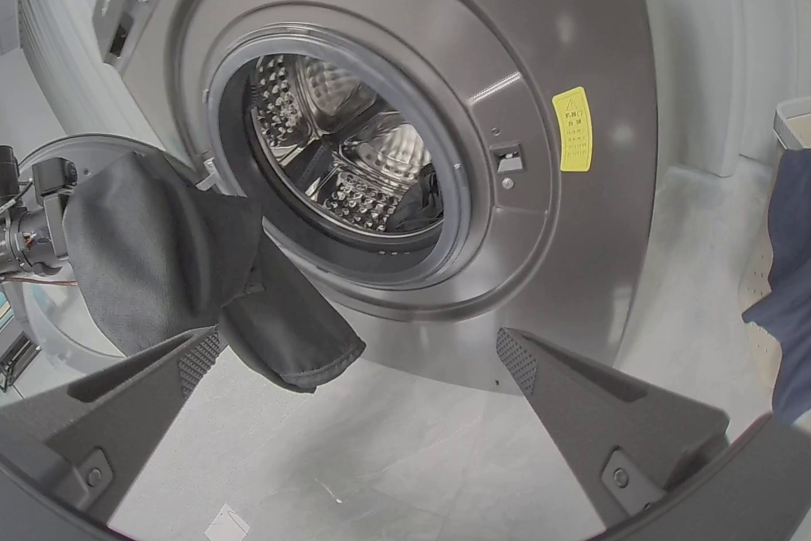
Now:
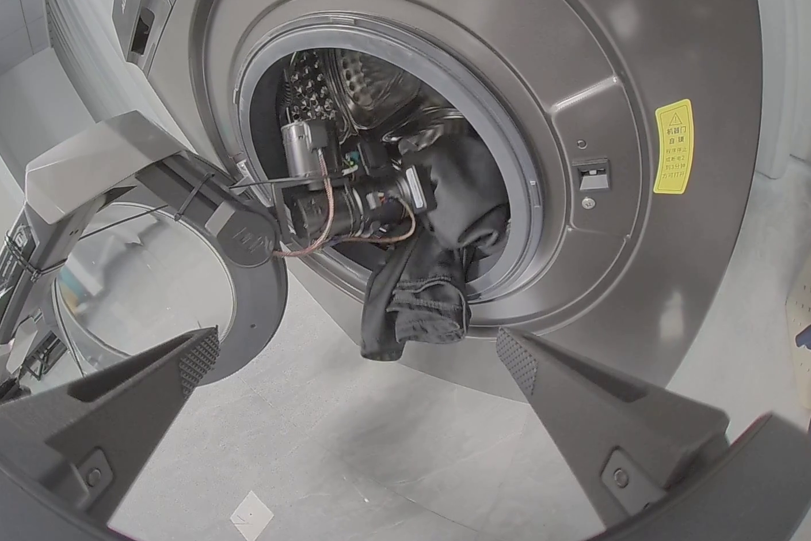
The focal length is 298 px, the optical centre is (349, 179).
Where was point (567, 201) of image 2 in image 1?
[490, 183]
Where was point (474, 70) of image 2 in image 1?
[405, 72]
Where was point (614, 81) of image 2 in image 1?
[517, 76]
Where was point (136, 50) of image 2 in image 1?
[113, 52]
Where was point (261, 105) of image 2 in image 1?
[228, 105]
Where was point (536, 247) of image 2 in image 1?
[468, 227]
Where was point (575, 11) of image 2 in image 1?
[481, 21]
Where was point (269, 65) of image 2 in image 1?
[237, 68]
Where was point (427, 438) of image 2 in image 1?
[391, 429]
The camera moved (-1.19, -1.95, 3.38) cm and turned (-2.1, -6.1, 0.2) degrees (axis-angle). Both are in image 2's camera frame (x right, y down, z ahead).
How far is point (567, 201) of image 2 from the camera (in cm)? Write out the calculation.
In image 1: (490, 183)
Lens distortion: too large to triangulate
Depth: about 16.7 cm
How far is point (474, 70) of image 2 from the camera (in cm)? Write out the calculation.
In image 1: (405, 72)
Lens distortion: too large to triangulate
Depth: about 15.6 cm
